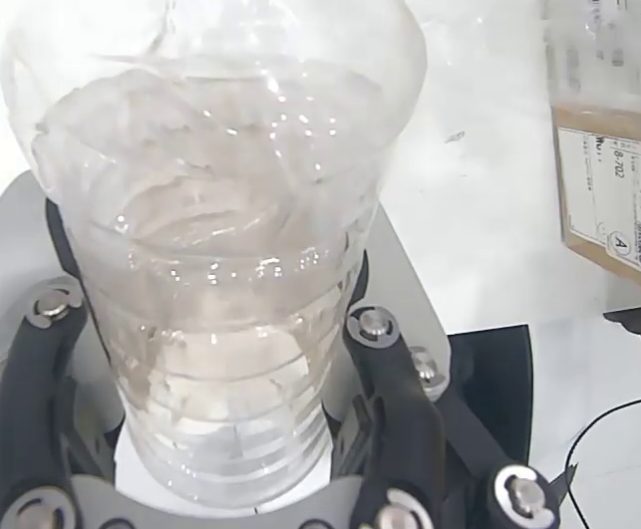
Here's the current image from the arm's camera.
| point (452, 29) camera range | 28.2 cm |
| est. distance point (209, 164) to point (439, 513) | 5.9 cm |
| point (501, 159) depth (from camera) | 33.0 cm |
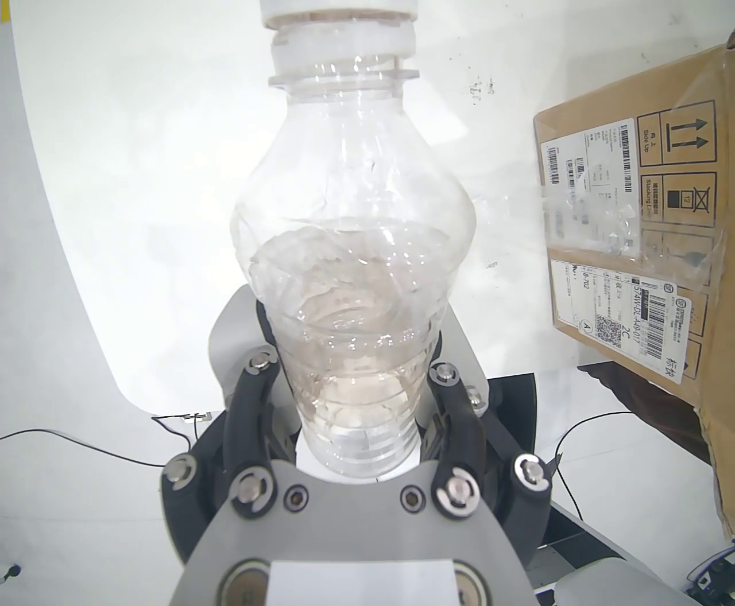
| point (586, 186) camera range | 21.9 cm |
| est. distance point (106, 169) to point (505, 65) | 37.1 cm |
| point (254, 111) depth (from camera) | 22.6 cm |
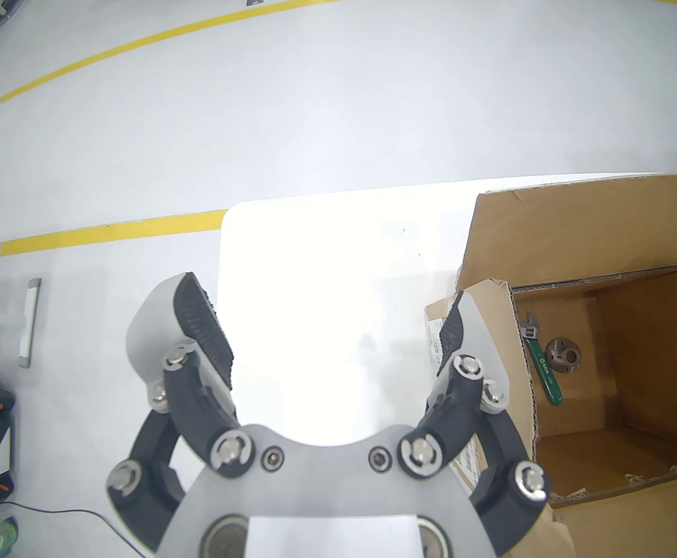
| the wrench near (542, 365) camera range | 38.8 cm |
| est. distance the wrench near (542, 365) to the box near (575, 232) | 26.3 cm |
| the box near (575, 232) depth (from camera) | 22.9 cm |
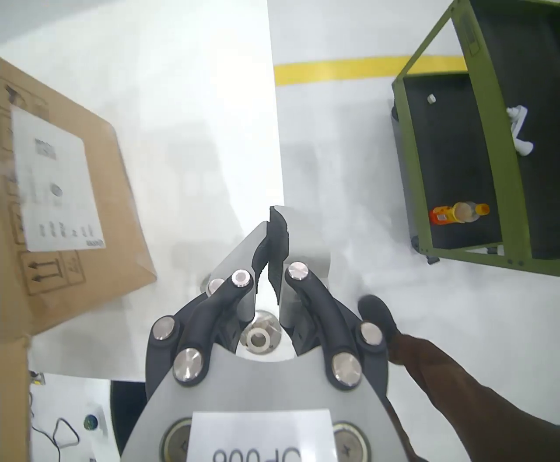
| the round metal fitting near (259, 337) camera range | 26.7 cm |
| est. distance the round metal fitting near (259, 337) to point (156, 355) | 23.2 cm |
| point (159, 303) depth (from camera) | 28.7 cm |
